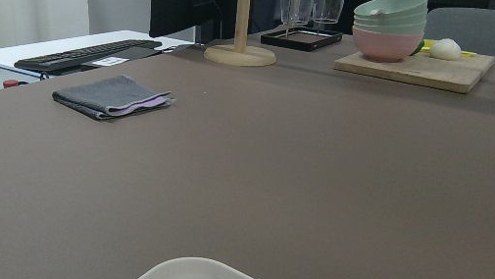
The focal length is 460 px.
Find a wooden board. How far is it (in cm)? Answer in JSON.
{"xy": [459, 76], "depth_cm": 80.7}
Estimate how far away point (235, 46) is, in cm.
94.8
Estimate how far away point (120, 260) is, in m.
0.320
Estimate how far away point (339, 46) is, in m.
1.116
